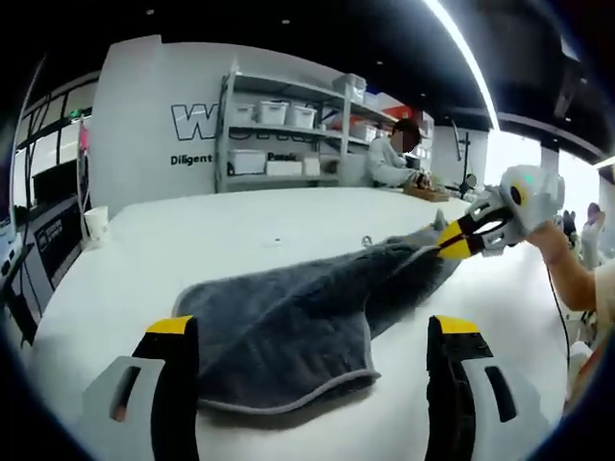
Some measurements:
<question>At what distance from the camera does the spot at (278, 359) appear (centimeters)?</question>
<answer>14.3 centimeters</answer>
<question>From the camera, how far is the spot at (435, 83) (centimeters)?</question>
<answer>257.0 centimeters</answer>
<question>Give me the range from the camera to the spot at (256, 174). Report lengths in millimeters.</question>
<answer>2201 millimeters</answer>
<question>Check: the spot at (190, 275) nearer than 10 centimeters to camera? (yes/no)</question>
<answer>no</answer>
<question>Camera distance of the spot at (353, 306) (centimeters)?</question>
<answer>20.4 centimeters</answer>
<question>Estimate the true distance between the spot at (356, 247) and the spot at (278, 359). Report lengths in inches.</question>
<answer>11.5 inches</answer>
